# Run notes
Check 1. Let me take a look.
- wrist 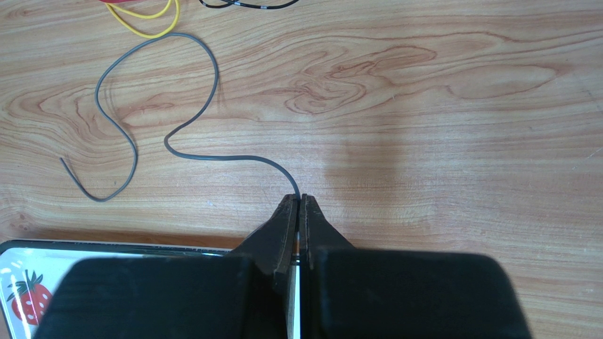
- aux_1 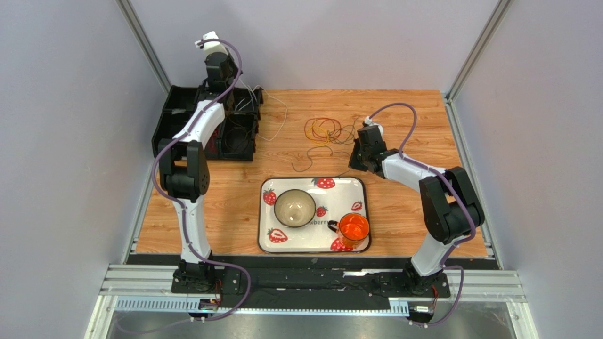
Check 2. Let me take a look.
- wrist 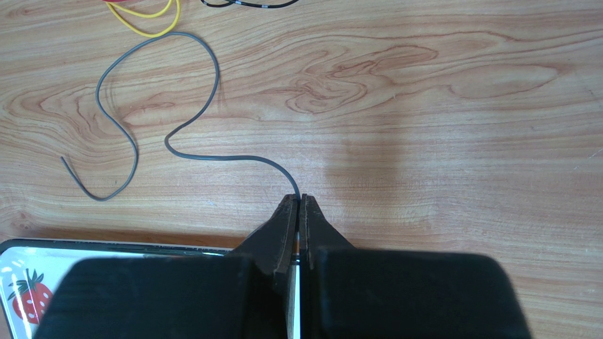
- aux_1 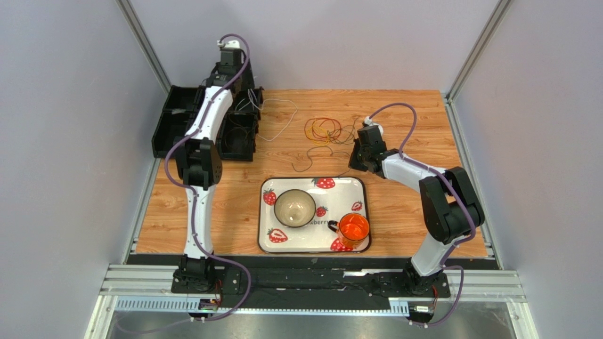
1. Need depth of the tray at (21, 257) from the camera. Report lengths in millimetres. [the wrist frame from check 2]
270 mm.
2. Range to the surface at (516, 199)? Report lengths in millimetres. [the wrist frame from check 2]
151 mm.
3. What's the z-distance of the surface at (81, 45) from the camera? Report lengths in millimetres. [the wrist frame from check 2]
215 mm.
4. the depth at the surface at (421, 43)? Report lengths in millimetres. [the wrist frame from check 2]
150 mm.
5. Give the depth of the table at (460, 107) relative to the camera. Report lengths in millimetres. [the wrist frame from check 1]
151 mm.
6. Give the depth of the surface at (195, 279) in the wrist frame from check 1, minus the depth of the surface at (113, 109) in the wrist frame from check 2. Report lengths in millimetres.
-186 mm.
